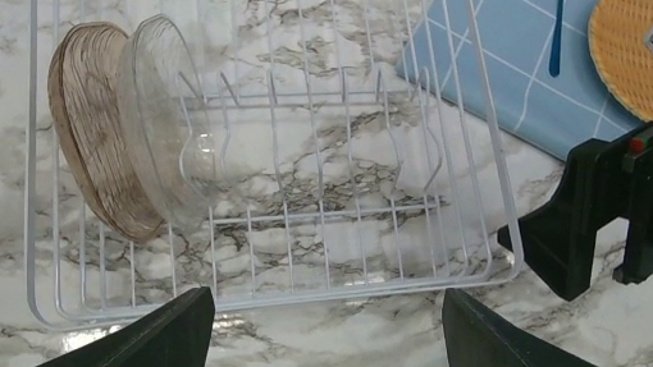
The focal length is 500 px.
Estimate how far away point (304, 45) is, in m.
0.470
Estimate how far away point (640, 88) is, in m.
0.521
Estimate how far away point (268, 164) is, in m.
0.439
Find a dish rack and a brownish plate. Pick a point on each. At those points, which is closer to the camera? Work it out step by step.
Dish rack: pixel (374, 186), depth ≈ 45.4 cm
Brownish plate: pixel (630, 8), depth ≈ 53.8 cm
Depths: 45.4 < 53.8
Closer to the camera: dish rack
